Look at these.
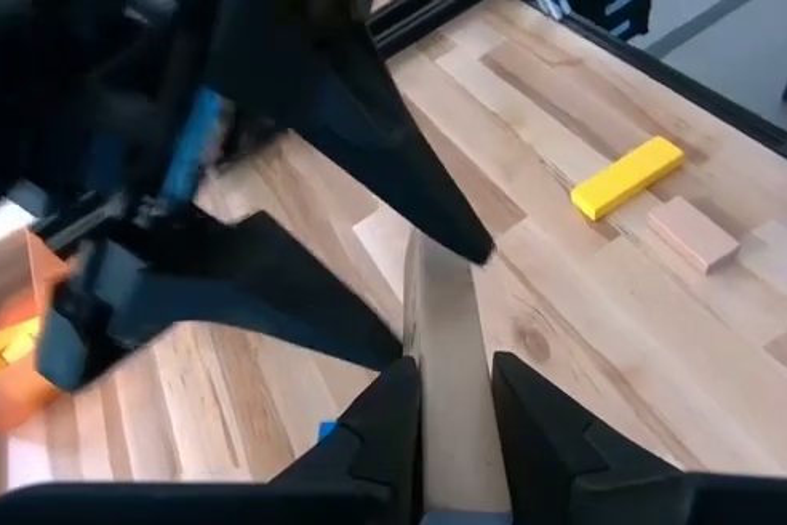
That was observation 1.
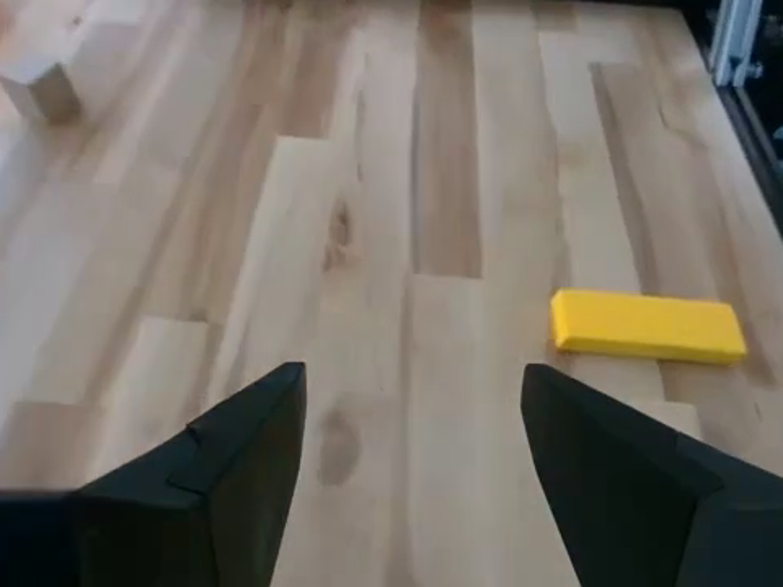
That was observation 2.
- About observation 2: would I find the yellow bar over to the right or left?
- right
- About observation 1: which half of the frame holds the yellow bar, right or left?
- right
